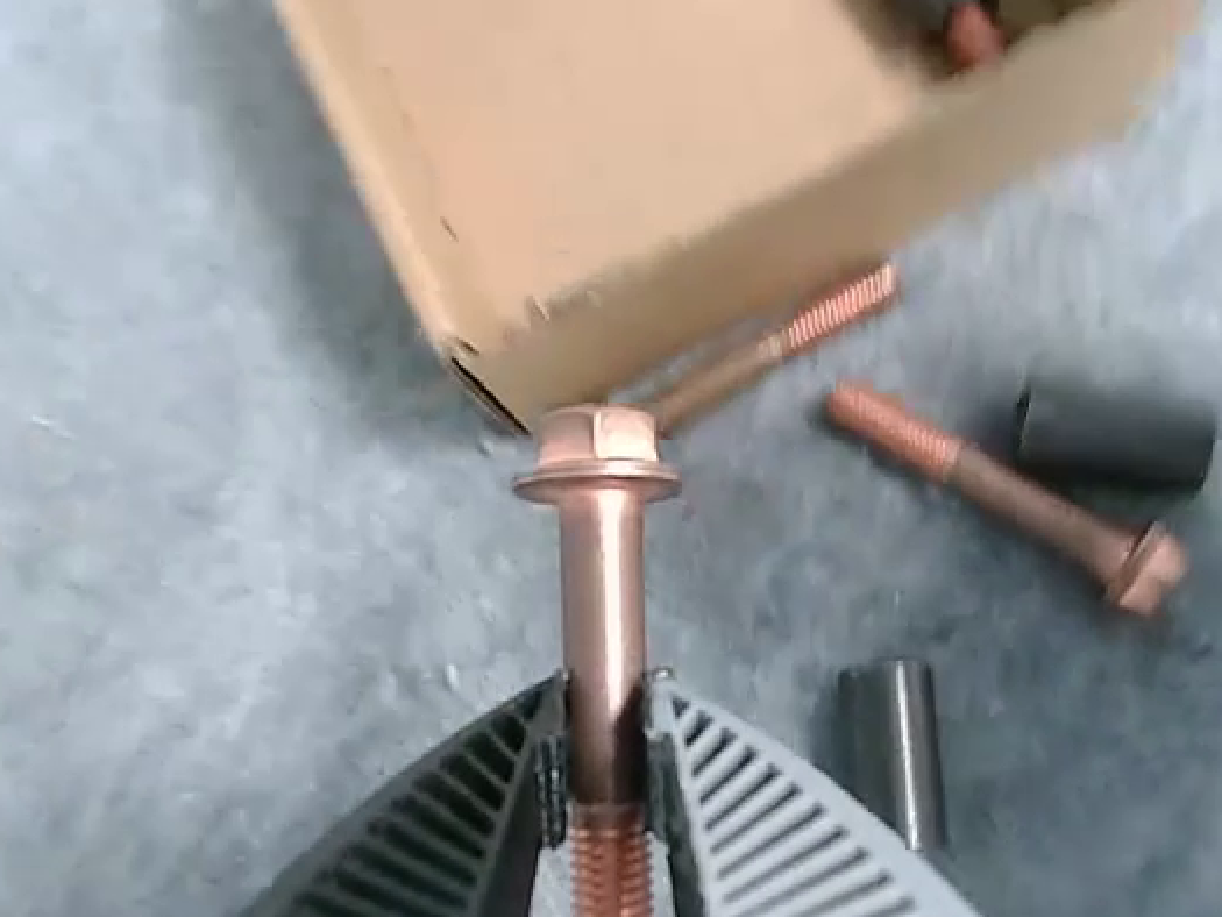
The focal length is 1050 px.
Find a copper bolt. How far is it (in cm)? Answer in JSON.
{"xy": [1139, 564], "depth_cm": 19.9}
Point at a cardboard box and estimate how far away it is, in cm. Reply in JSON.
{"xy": [601, 178], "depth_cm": 25.1}
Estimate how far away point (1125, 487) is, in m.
0.211
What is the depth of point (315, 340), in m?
0.261
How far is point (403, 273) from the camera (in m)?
0.200
